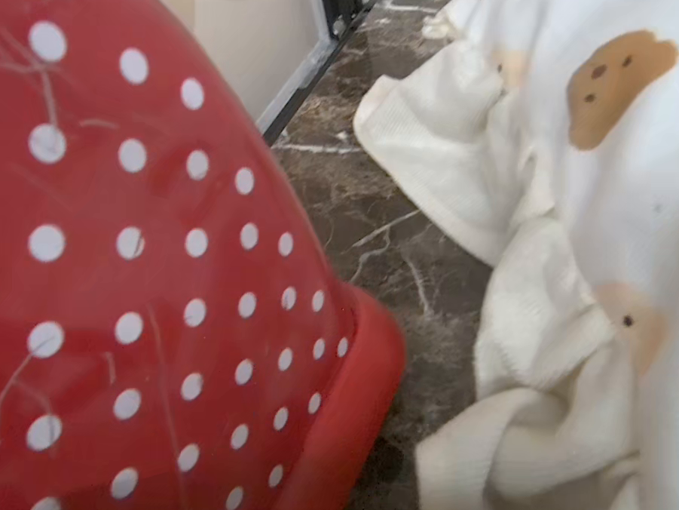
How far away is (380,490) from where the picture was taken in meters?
0.195

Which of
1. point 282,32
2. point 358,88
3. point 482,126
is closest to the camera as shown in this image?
point 482,126

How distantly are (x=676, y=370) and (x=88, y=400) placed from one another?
134mm

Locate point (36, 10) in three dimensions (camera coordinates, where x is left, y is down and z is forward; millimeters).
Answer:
(55, -42, 89)

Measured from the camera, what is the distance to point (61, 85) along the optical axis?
0.300 feet

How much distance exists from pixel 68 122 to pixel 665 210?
14.6cm

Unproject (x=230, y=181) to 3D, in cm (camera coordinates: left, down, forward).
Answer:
(2.8, -1.7, 12.6)

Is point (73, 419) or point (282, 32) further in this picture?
point (282, 32)

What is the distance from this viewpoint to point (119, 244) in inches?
4.03

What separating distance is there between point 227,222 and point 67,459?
60mm

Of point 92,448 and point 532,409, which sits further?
point 532,409

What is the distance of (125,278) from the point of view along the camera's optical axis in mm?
104

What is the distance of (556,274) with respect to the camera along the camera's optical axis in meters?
0.172

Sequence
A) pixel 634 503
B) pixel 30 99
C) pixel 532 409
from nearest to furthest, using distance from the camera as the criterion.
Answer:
pixel 30 99 → pixel 634 503 → pixel 532 409

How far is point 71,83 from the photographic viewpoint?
3.66 inches

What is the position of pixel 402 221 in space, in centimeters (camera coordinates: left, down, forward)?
(-3.3, -1.7, 28.2)

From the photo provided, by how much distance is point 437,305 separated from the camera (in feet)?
0.794

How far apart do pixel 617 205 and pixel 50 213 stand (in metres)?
0.149

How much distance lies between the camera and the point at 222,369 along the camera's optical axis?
0.128 m

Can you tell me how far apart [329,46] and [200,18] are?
6.68 inches

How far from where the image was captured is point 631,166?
156 millimetres

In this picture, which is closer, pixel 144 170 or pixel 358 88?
pixel 144 170

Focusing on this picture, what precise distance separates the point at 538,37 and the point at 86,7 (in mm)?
199
